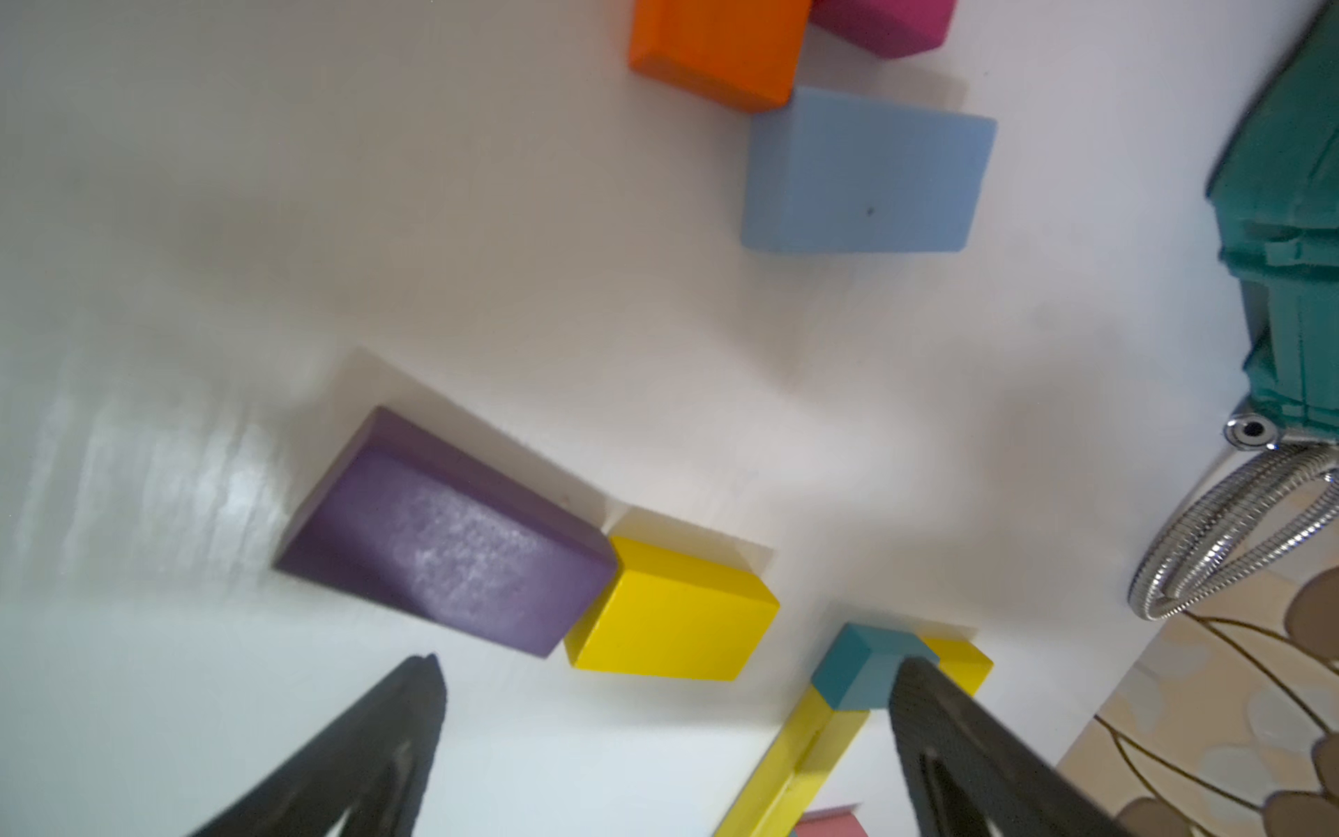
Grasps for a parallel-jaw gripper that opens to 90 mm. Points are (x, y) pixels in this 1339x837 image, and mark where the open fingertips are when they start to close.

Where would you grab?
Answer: [[523, 665], [635, 494]]

